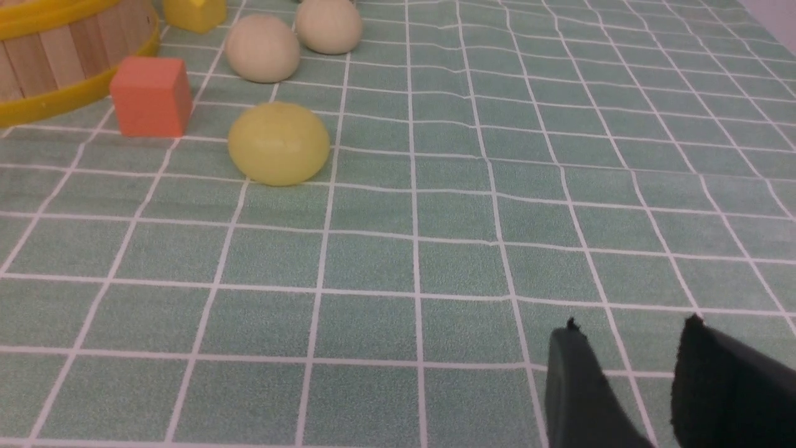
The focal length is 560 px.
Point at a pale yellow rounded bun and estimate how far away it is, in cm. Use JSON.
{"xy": [261, 45], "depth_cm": 39.3}
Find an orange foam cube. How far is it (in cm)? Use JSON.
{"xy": [150, 89], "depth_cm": 32.6}
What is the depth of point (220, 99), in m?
0.39
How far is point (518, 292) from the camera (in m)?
0.28
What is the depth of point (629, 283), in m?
0.29
